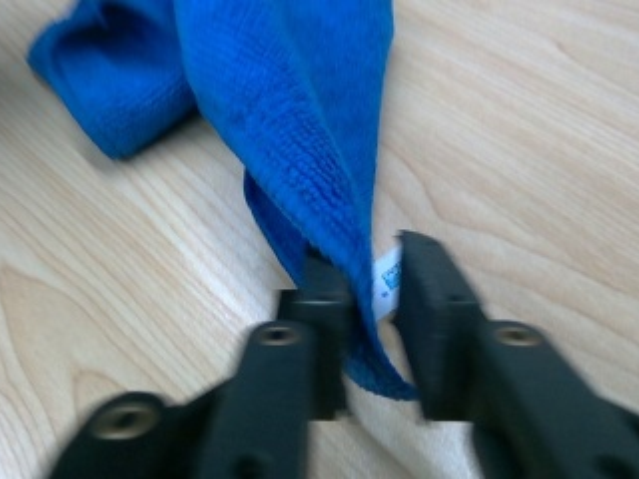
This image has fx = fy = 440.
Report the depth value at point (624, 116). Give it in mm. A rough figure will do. 165 mm.
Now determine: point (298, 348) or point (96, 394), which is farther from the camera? Point (96, 394).
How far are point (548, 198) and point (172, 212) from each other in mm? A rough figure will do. 136 mm.
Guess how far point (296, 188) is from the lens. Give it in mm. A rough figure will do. 95 mm.
